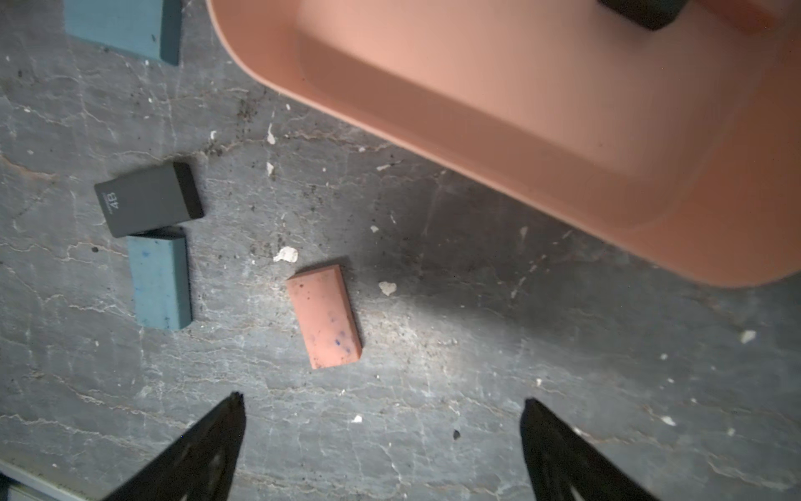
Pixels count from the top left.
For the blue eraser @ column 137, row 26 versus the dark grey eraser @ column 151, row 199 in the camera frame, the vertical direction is up.
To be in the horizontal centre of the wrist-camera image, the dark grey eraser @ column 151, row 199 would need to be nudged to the right.
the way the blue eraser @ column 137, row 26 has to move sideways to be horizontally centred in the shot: right.
